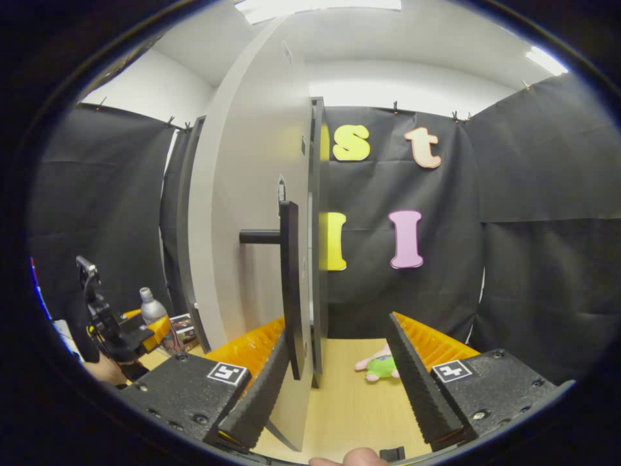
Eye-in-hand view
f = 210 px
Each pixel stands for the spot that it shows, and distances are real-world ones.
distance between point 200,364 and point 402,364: 0.105 meters.
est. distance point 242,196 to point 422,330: 0.155 meters.
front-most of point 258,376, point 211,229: Point 258,376.
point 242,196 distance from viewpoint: 0.136 meters.
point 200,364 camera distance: 0.066 meters.
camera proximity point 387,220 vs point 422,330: Point 422,330.
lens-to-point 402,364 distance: 0.086 meters.
